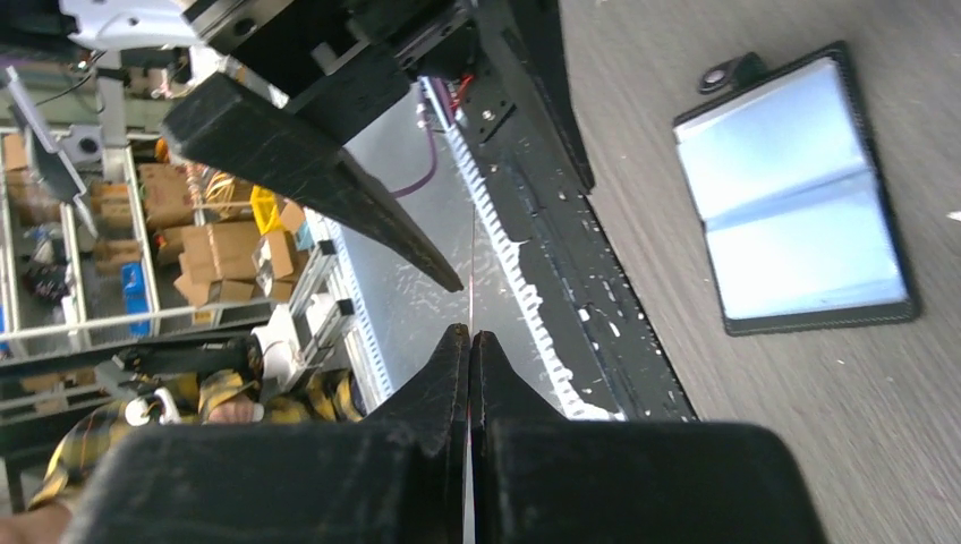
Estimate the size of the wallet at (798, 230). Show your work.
Physical span ~ 17.3 cm
Endpoints: (750, 53), (825, 328)
Apparent span = sqrt((825 - 750)**2 + (328 - 53)**2) = 285 px
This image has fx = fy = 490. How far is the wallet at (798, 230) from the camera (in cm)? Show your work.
Depth = focal length * physical span / apparent span = 490 * 17.3 / 285 = 29.7 cm
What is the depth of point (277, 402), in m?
1.06
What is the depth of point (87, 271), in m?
3.48
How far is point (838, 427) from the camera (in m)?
0.30
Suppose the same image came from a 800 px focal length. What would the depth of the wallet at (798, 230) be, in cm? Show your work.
Depth = focal length * physical span / apparent span = 800 * 17.3 / 285 = 48.6 cm
